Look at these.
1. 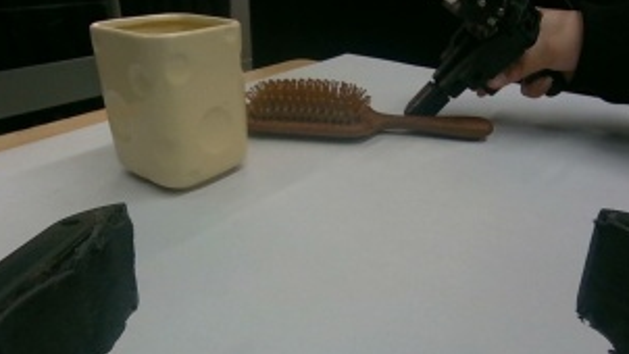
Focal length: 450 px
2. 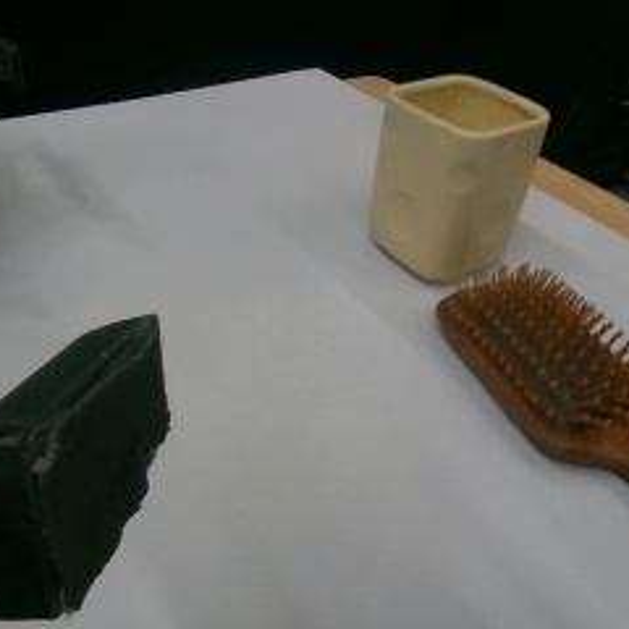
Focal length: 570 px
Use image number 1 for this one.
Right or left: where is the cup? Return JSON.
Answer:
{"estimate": "left"}
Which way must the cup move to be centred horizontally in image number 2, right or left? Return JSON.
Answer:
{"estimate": "left"}
